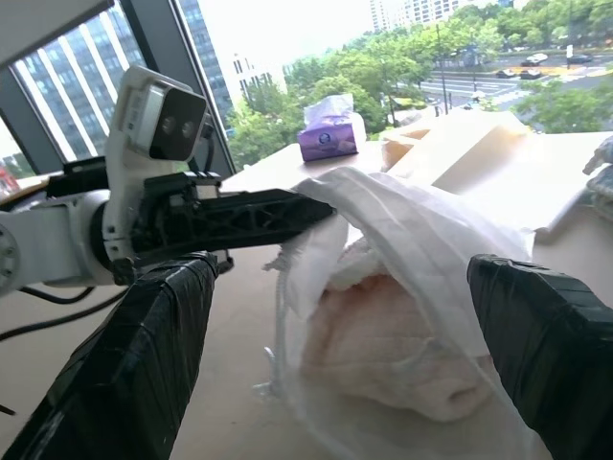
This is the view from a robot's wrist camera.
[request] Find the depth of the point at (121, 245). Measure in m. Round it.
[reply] Roughly 0.20 m.
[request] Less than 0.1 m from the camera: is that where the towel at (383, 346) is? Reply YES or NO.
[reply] NO.
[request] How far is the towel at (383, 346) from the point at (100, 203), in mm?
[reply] Roughly 186 mm.
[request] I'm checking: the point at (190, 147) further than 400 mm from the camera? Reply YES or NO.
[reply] NO.
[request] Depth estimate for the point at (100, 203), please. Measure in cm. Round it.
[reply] Roughly 23 cm.
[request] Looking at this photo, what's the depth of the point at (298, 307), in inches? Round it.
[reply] Roughly 7 in.
